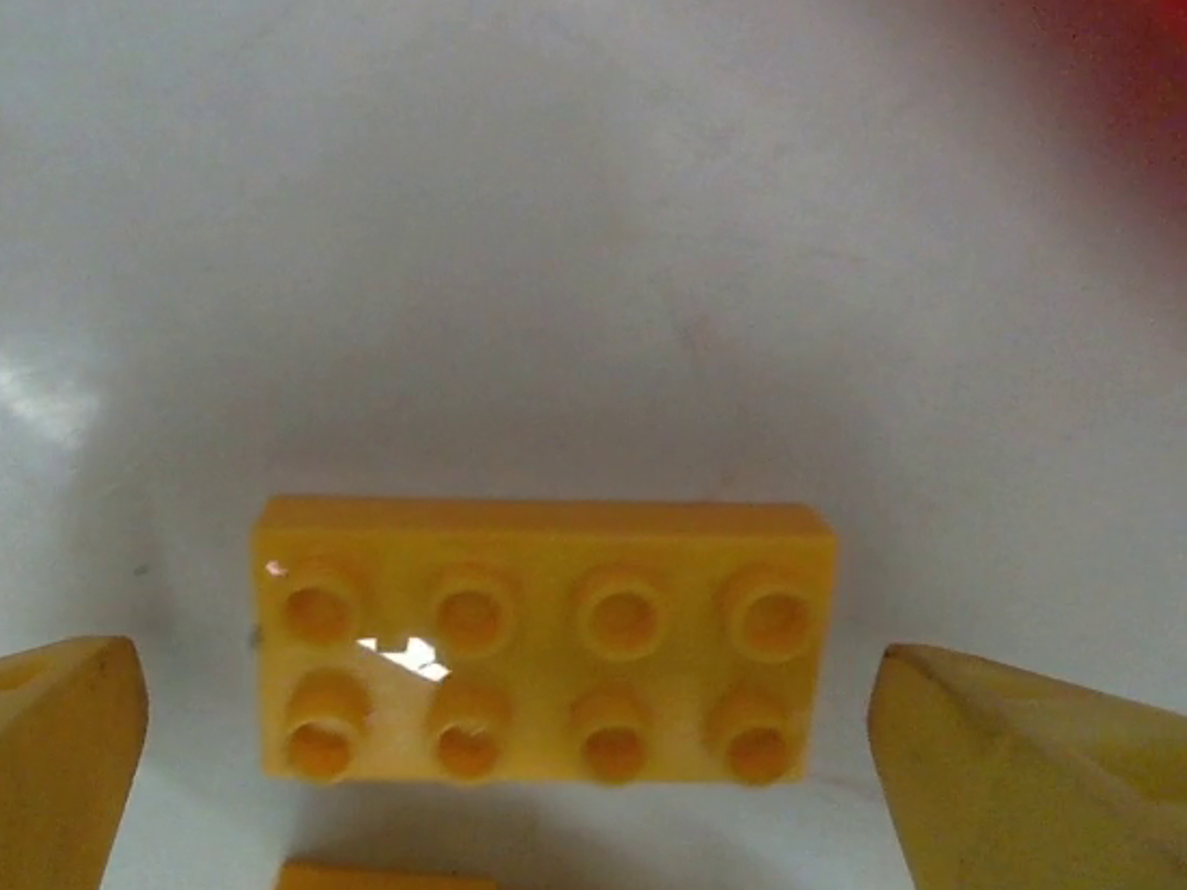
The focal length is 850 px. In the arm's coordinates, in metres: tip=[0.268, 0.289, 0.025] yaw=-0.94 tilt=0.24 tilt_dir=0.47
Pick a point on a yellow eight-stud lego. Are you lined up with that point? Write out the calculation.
Yellow eight-stud lego: pixel (546, 641)
Going straight down, the gripper lands at: (512, 682)
Offset right in the picture: about 0.004 m
Offset up in the picture: about 0.005 m
Picture right, in the arm's axes = (cos(yaw), sin(yaw)) = (cos(-0.94), sin(-0.94)) = (0.590, -0.808)
Picture up, in the arm's axes = (-sin(yaw), cos(yaw)) = (0.808, 0.590)
Move = offset right * picture right + offset up * picture up = 0.004 * (0.590, -0.808) + 0.005 * (0.808, 0.590) = (0.006, 0.000) m
Target = tip + move = (0.268, 0.289) + (0.006, 0.000) = (0.274, 0.289) m
Distance to move = sqrt(0.006^2 + 0.000^2) = 0.006 m
Lined up (within 0.02 m)? 0.006 < 0.02, so yes
